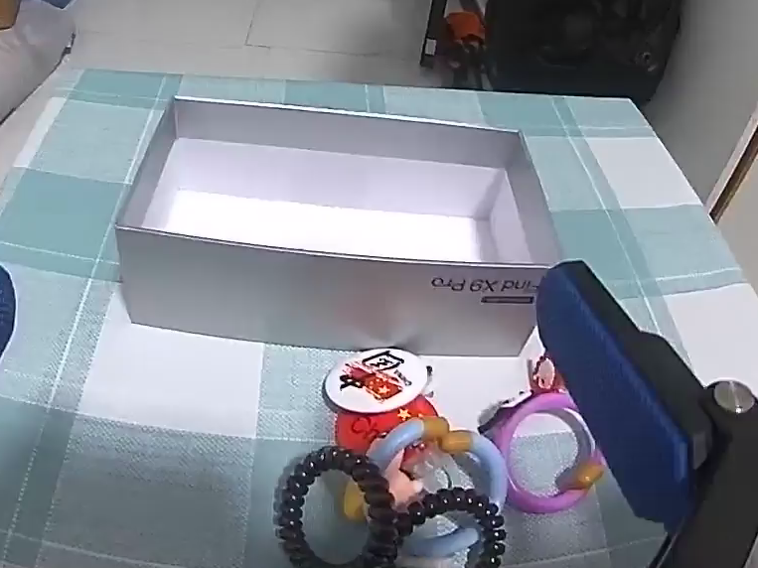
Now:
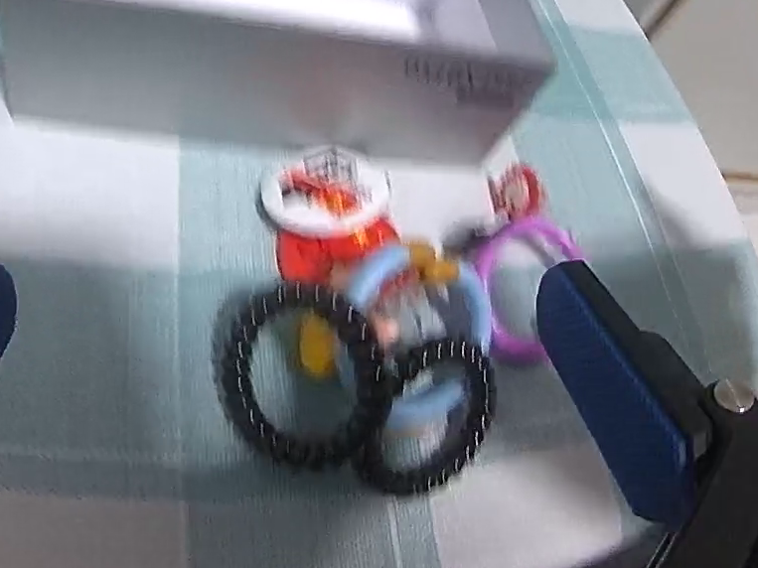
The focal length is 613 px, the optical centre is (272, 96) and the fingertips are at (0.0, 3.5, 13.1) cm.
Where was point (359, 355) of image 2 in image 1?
[373, 500]
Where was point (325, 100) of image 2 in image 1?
[379, 308]
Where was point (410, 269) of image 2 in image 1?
[428, 439]
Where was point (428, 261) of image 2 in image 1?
[443, 433]
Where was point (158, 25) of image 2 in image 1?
[236, 262]
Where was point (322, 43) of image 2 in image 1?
[373, 266]
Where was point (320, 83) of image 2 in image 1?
[374, 296]
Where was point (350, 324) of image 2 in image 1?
[368, 477]
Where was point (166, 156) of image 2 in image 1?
[253, 354]
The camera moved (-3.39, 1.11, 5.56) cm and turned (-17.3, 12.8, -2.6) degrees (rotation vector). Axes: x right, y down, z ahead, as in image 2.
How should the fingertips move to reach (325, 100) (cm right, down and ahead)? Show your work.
In image 1: (379, 308)
Lens distortion: small
With the camera's turn undone = (379, 308) rotated by (17.3, -12.8, 2.6) degrees = (233, 114)
Disparity in x = 233 − 325 = -92 px
Pixels from centre = 233 − 272 = -39 px
Depth = (focal length × move right − pixels from centre × move ahead) / disparity = (613 × (-3.39) − (-39) × 5.56) / (-92) = (-2078.07 − (-216.84)) / (-92) = -1861.23 / (-92) = 20.2 cm
Right of the camera = (x − centre x) × depth / focal length = (325 − 272) × 20.2 / 613 = 1.7 cm
Down from the camera = (y − centre y) × depth / focal length = (100 − 96) × 20.2 / 613 = 0.1 cm
Offset = (right, down, depth) − fingertips = (1.7, 0.1, 20.2) − (0.0, 3.5, 13.1) = (1.7, -3.4, 7.1) cm
Is that point where the fingertips would close? no
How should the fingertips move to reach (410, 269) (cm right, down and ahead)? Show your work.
In image 1: (428, 439)
Lens distortion: too large to triangulate
Depth by eye ≈ 16.2 cm
Right of the camera ≈ 3.8 cm
Down from the camera ≈ 4.8 cm
Offset = (right, down, depth) − fingertips = (3.8, 4.8, 16.2) − (0.0, 3.5, 13.1) = (3.8, 1.3, 3.1) cm
Is that point where the fingertips would close? no
